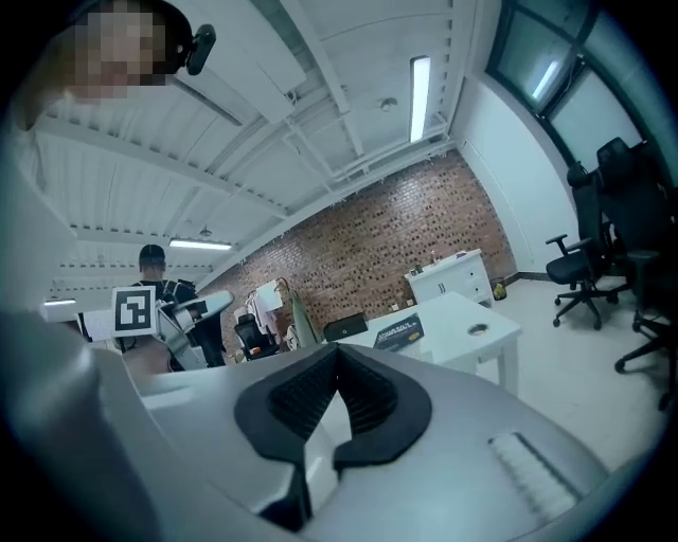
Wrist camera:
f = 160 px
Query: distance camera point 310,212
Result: about 2.94 meters
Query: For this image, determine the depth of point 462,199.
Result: about 2.08 meters
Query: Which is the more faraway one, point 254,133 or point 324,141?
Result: point 324,141
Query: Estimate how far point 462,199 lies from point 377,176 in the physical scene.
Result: about 1.45 meters
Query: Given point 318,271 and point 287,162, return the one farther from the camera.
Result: point 318,271
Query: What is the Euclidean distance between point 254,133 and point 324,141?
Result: about 0.94 meters
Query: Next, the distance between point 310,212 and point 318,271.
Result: about 1.14 meters
